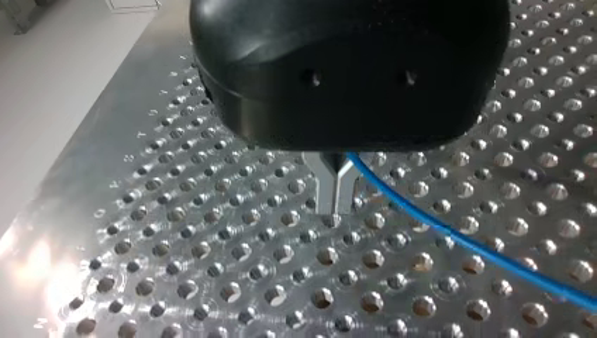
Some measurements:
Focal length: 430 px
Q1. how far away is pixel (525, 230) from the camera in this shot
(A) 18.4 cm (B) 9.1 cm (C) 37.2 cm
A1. A

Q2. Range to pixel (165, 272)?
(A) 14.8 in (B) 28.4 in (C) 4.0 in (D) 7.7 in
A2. D

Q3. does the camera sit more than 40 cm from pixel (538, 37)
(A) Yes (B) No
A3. B

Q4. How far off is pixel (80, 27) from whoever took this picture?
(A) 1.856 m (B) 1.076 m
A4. A

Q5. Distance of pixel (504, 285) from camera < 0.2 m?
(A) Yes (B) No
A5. A

